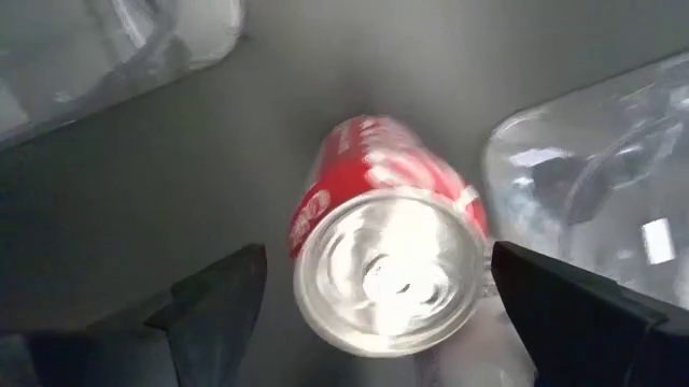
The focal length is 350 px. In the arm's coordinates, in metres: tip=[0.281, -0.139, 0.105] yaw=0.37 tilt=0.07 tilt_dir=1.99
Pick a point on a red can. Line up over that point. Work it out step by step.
Red can: at (379, 188)
Where the gripper would land: (379, 253)
Gap right in the image ~ -0.002 m
Gap up in the image ~ 0.024 m
Image right, in the arm's axes = (cos(yaw), sin(yaw)) = (cos(0.37), sin(0.37)) = (0.932, 0.362)
Image up, in the arm's axes = (-sin(yaw), cos(yaw)) = (-0.362, 0.932)
Move = gap right * image right + gap up * image up = -0.002 * (0.932, 0.362) + 0.024 * (-0.362, 0.932) = (-0.011, 0.022) m
Goal = tip + move = (0.281, -0.139) + (-0.011, 0.022) = (0.270, -0.117) m
Distance to move = sqrt((-0.011)**2 + 0.022**2) = 0.025 m
Lined up before moving (within 0.02 m)? 0.025 >= 0.02, so no
